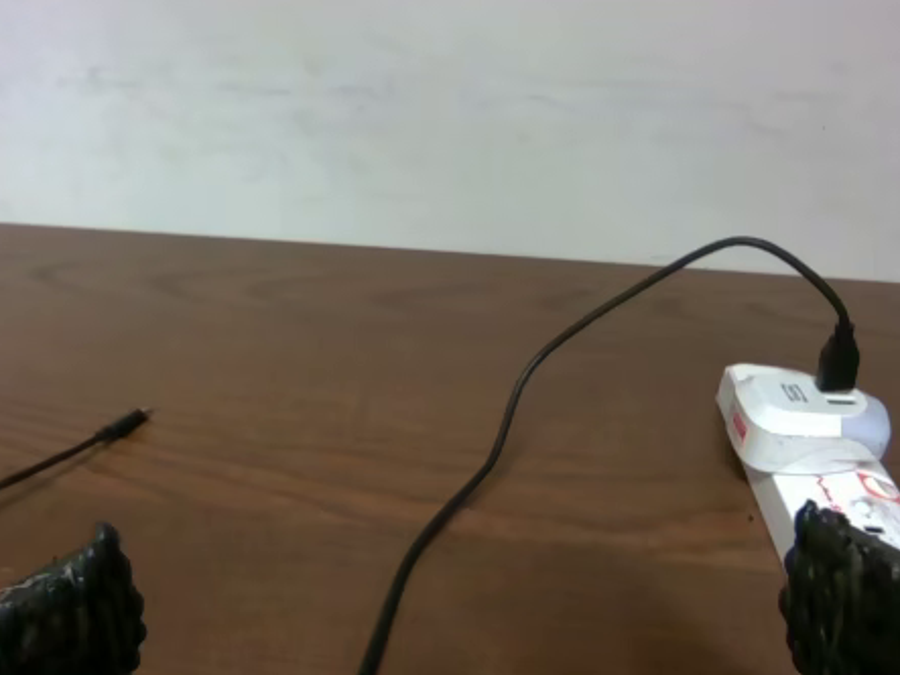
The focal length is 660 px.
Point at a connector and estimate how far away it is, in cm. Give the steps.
Pixel: (840, 356)
Edge pixels: (838, 324), (838, 391)
Span in the image = 391 − 324 = 67 px
True span ≈ 3.4 cm
Depth = focal length × true span / span in the image = 660 × 3.4 / 67 = 33.5 cm
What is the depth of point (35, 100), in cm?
60.6
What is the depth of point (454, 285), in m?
0.566
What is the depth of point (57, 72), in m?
0.590
